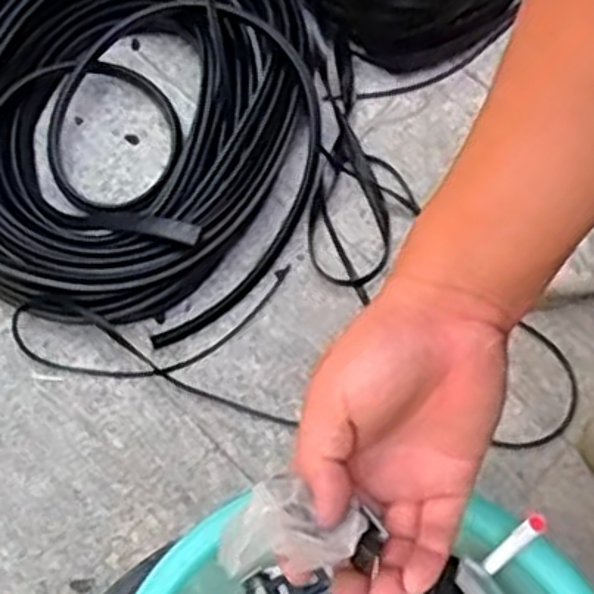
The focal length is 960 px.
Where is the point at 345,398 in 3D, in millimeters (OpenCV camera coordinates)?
(23, 49, 481)

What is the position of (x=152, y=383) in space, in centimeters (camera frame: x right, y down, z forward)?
(-17.9, 10.6, 119.6)

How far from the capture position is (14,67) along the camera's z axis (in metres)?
1.277

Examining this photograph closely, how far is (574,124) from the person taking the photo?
1.450ft

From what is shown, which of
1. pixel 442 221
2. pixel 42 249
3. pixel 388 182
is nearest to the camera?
pixel 442 221

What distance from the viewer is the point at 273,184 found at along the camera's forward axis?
1.254 meters

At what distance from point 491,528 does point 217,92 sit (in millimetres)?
791

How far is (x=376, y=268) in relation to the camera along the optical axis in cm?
121.0

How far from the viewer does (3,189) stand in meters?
1.275

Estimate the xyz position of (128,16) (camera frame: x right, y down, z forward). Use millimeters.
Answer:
(-233, -388, 1293)

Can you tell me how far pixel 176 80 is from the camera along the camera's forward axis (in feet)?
4.314

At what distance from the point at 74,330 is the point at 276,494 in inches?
29.29

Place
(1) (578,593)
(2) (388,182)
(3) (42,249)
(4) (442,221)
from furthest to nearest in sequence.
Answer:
(2) (388,182) > (3) (42,249) > (1) (578,593) > (4) (442,221)

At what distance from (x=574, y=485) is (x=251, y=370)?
1.313ft

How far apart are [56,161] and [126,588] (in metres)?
0.711

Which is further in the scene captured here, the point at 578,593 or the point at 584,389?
the point at 584,389

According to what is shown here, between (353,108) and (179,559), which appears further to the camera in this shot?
(353,108)

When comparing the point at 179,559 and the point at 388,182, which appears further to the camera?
the point at 388,182

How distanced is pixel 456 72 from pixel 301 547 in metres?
0.957

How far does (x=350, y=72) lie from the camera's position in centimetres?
129.1

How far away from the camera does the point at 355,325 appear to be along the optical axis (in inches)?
19.65

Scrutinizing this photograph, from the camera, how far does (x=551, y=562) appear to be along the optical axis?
23.08 inches

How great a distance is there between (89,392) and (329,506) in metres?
0.752
